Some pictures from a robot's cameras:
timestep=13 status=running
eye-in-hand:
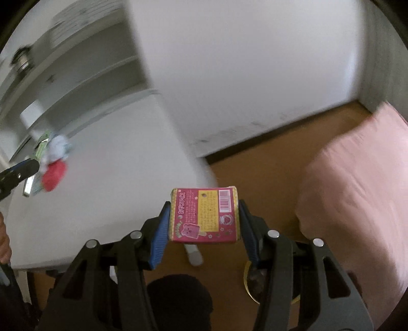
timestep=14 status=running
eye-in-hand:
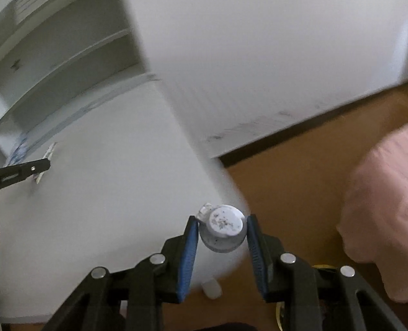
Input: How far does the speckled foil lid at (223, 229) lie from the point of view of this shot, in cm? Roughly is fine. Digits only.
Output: 10
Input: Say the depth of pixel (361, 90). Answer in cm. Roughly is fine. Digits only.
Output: 101
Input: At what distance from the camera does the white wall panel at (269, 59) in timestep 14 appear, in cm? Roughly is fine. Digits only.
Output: 69
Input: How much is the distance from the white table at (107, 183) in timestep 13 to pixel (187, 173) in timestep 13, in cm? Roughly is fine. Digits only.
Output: 12
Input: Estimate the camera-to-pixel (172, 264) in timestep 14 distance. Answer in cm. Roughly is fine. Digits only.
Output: 8
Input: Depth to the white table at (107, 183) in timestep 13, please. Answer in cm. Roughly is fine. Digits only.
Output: 19
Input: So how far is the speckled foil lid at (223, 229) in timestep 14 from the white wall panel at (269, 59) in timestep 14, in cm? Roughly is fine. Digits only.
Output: 79
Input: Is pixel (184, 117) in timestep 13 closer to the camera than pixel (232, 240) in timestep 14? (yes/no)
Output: No
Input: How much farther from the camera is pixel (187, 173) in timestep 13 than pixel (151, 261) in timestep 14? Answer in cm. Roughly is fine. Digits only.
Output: 10
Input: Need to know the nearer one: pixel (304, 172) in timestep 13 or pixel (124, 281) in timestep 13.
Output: pixel (124, 281) in timestep 13
